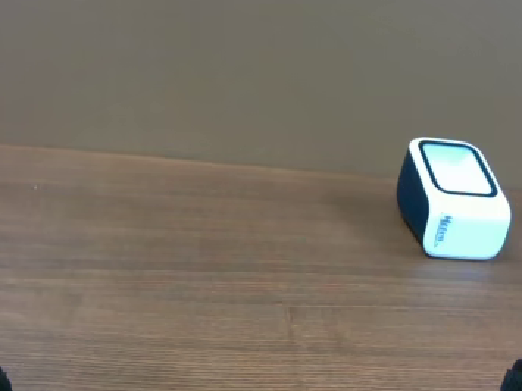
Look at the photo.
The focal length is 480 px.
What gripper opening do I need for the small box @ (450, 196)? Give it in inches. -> 4.4
